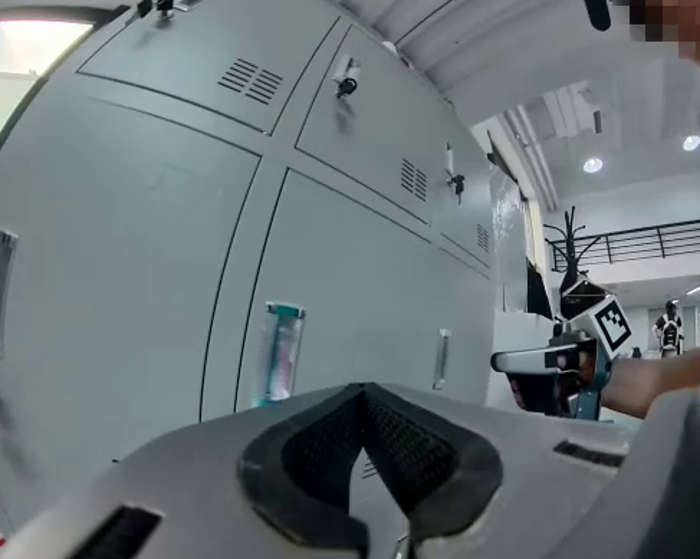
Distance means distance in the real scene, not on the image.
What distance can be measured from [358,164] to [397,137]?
0.131m

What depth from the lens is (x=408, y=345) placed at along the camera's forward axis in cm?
31.2

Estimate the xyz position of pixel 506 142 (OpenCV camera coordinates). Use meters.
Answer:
(3.104, -2.726, 3.307)

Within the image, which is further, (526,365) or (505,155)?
(505,155)

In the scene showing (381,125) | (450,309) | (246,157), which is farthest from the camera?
(450,309)

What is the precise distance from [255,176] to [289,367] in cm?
19.9

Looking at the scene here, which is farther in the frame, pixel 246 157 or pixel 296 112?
pixel 296 112

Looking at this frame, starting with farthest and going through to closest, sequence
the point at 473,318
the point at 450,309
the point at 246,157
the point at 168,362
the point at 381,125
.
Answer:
the point at 473,318, the point at 450,309, the point at 381,125, the point at 246,157, the point at 168,362

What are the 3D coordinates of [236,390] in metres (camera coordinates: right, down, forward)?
(-0.106, 0.103, 0.178)

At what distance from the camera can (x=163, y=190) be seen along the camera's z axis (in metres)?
0.151

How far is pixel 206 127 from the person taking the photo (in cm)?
17.1

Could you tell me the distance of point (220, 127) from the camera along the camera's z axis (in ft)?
0.589

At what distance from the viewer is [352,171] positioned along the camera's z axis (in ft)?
0.904

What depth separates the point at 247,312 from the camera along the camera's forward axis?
0.192m

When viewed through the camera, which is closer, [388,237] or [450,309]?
[388,237]

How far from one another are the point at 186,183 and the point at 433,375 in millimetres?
430

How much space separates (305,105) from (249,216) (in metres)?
0.177

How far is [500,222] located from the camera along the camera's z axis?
743 millimetres

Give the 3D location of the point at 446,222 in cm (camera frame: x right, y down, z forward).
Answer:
(19.2, -11.5, 40.4)

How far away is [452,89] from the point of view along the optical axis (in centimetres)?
117.1

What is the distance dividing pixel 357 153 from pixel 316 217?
0.416ft

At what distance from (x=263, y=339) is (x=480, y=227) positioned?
22.13 inches

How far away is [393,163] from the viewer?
326 mm
